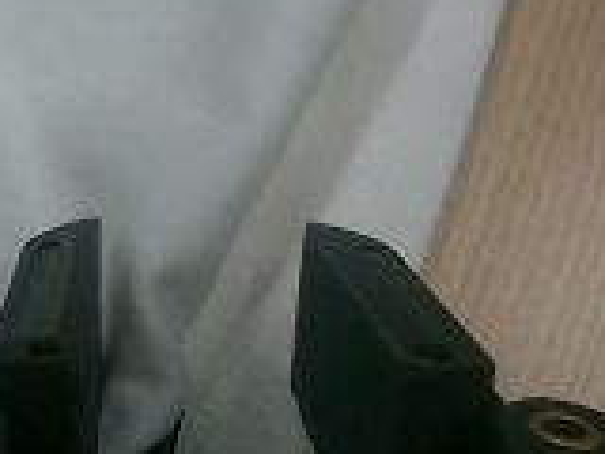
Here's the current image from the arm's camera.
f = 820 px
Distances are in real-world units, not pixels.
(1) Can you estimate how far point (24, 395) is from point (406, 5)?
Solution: About 10.1 centimeters, straight-line.
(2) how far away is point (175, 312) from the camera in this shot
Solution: Roughly 10.5 centimeters from the viewpoint.
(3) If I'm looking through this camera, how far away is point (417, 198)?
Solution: Roughly 13.0 centimeters from the viewpoint.
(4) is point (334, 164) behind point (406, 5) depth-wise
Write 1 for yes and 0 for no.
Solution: 0
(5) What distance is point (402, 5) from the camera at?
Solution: Approximately 14.5 centimeters.
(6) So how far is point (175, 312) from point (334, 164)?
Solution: The distance is about 3.3 centimeters.
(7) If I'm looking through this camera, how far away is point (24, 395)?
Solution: Around 6.9 centimeters.
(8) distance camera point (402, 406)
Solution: The depth is 7.3 centimeters.
